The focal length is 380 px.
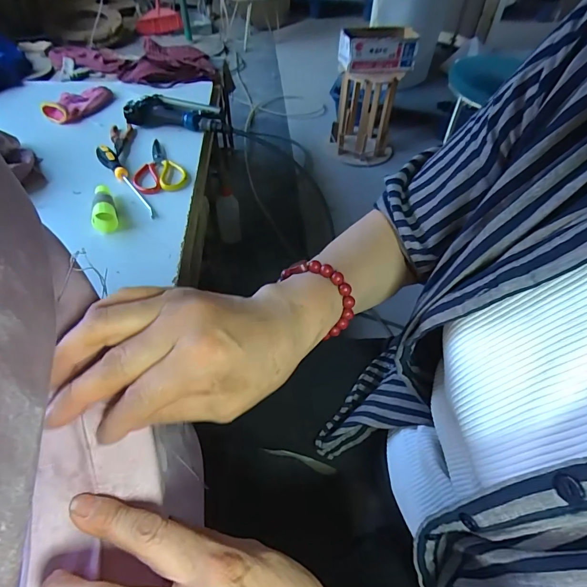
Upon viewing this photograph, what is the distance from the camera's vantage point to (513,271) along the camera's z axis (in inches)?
8.20

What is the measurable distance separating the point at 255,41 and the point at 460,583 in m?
2.304

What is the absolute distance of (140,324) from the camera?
0.196 metres

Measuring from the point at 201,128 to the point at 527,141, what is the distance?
778 mm

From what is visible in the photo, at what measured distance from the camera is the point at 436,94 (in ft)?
5.401

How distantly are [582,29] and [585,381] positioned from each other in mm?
176

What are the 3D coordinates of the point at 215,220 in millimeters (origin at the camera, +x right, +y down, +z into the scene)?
(-233, -216, 1122)

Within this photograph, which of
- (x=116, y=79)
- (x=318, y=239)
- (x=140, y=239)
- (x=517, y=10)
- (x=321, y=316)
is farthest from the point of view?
(x=517, y=10)

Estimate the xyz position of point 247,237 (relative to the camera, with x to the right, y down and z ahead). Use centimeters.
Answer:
(-15.3, -18.6, 124.3)

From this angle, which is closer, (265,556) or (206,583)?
(206,583)

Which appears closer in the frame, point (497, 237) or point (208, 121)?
point (497, 237)

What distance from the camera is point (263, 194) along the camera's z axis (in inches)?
54.12

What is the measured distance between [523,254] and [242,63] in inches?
77.66

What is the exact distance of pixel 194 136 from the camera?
33.13 inches

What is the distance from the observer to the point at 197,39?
1.758 m

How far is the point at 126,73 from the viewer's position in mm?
959

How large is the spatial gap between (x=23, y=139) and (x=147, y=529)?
850 mm

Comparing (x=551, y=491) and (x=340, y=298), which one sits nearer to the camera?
(x=551, y=491)

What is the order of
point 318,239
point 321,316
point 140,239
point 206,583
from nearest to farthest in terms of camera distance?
point 206,583, point 321,316, point 140,239, point 318,239

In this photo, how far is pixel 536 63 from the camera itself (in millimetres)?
215

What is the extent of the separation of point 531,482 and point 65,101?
1.062 m

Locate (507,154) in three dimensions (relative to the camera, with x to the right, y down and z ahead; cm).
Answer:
(13.3, -8.7, 23.5)

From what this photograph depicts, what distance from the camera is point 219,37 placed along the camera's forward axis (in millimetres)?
1803
